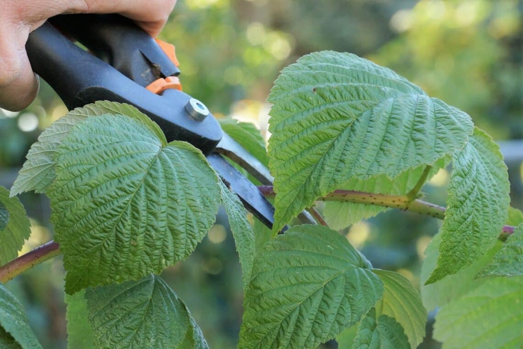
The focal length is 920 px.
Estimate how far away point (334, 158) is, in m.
0.374
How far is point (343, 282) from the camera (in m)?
0.392
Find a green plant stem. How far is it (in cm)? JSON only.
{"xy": [267, 192], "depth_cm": 43.8}
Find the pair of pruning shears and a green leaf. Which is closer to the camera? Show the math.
Pair of pruning shears: pixel (141, 89), depth: about 42.6 cm
Green leaf: pixel (351, 128), depth: about 38.4 cm
Depths: 38.4 < 42.6
Answer: green leaf
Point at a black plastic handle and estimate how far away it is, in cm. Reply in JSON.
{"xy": [113, 87], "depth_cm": 41.8}
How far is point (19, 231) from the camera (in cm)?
41.7
